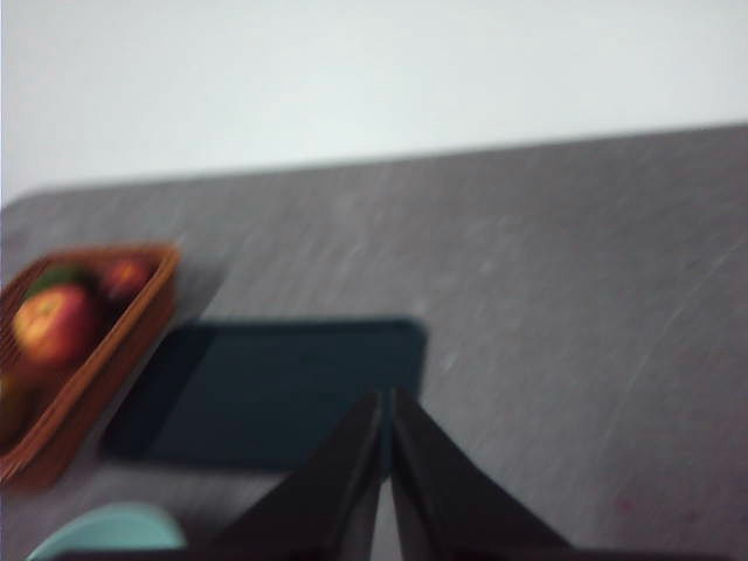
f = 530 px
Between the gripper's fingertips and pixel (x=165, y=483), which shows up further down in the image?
Pixel (x=165, y=483)
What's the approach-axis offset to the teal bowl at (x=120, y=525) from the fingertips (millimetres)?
154 mm
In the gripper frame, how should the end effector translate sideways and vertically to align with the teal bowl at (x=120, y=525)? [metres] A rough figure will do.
Left: 0.17 m, down: 0.20 m
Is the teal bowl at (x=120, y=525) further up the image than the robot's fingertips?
No
